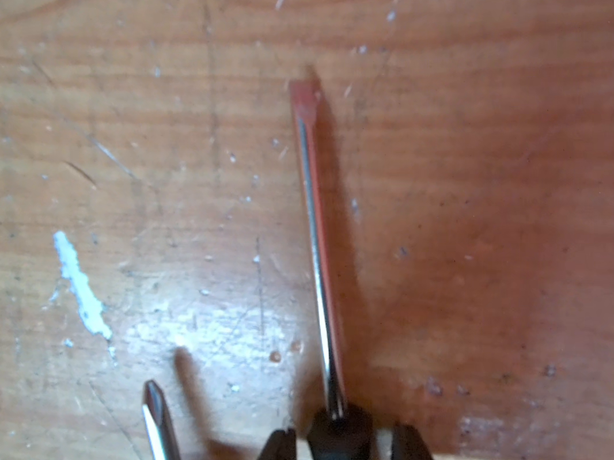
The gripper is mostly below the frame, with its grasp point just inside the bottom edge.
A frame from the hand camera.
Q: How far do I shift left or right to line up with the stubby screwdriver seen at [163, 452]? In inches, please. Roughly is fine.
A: left 2
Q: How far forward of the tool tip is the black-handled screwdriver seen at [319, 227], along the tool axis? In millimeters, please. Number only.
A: 13
